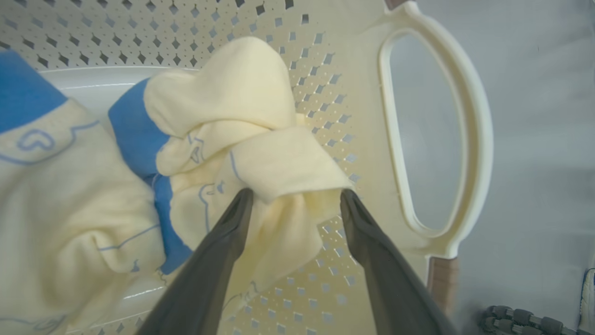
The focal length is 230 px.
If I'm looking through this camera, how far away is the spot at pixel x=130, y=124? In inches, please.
5.3 inches, roughly.
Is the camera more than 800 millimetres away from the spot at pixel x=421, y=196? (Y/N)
N
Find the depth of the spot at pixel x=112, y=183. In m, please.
0.127 metres.
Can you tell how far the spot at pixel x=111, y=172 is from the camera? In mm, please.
Its depth is about 128 millimetres.
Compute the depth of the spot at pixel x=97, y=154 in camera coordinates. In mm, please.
Estimated at 124 millimetres.
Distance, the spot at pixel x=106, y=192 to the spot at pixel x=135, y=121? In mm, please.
About 44 millimetres apart.
